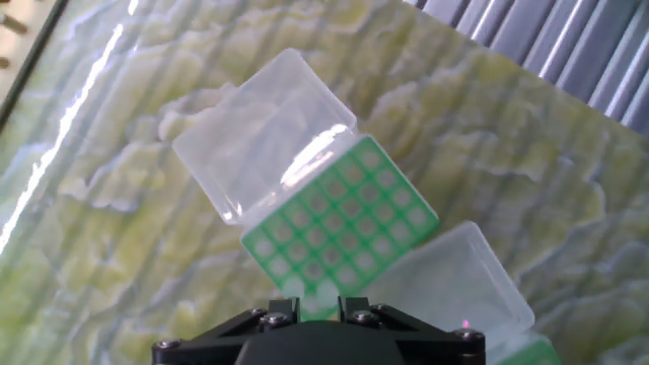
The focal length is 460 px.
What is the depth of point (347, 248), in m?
0.329
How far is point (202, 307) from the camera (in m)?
0.459
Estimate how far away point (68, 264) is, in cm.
45.6
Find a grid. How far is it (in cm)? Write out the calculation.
Position in the image: (357, 217)
Edges: (276, 284), (404, 178)
Apparent span = √((404 - 276)² + (284 - 178)²) = 166 px
Real span ≈ 11.9 cm
Depth = focal length × real span / apparent span = 460 × 11.9 / 166 = 33.0 cm
